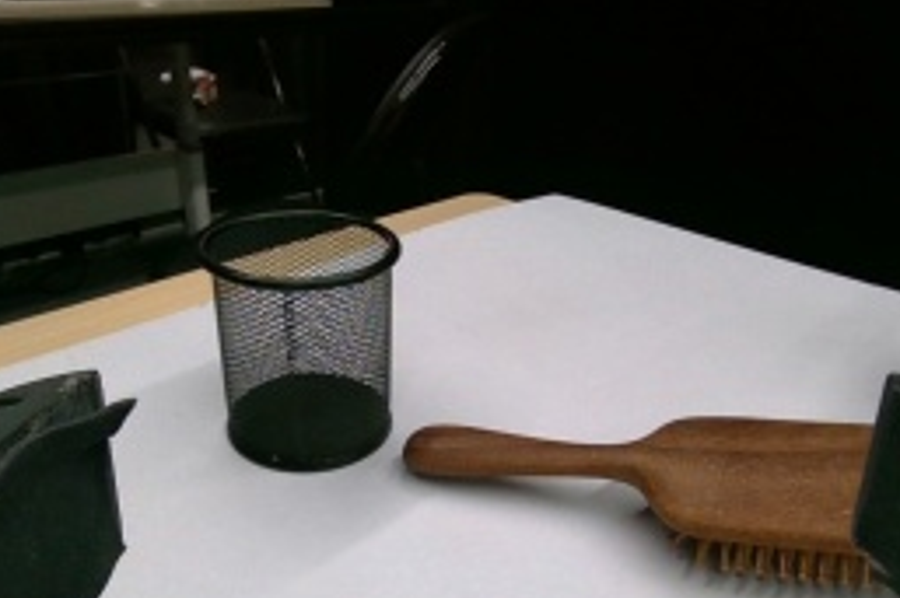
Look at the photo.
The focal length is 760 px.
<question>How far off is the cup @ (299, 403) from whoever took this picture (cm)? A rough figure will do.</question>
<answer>34 centimeters</answer>
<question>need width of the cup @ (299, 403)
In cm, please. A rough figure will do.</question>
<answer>8 centimeters</answer>
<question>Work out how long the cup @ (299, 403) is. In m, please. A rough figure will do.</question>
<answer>0.13 meters</answer>
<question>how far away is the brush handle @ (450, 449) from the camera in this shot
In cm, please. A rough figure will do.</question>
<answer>35 centimeters</answer>
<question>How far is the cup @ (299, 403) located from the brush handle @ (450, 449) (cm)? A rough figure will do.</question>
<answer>7 centimeters</answer>
